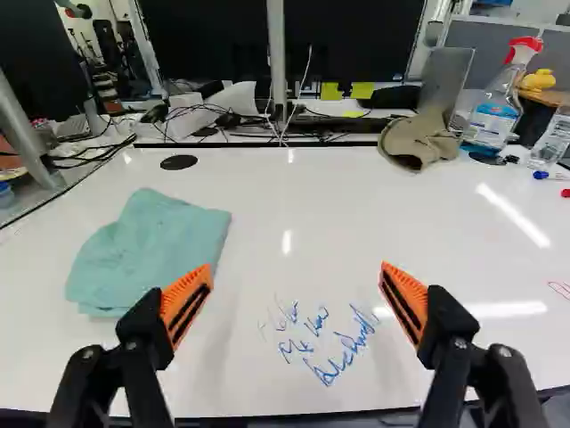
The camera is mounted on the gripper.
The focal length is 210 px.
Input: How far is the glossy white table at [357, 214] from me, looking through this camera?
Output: 0.367 m, roughly.
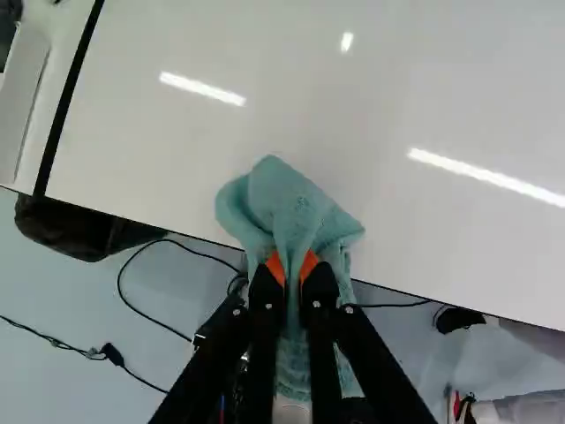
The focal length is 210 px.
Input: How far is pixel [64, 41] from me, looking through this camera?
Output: 0.304 m, roughly.
